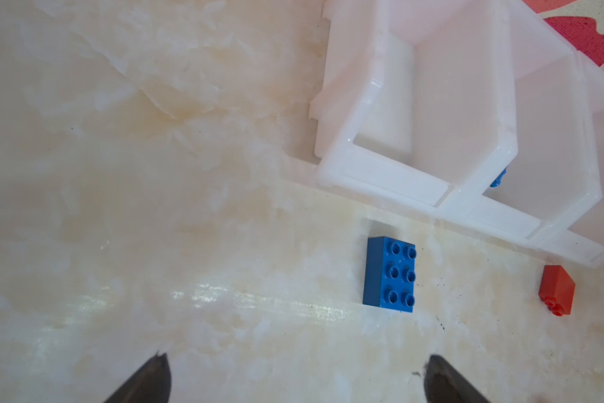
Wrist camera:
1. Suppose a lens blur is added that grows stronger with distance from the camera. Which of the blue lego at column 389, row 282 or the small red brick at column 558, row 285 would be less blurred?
the blue lego
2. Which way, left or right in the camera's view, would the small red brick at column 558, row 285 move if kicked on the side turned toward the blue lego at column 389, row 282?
right
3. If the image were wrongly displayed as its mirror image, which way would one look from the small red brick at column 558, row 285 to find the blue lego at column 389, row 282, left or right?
right
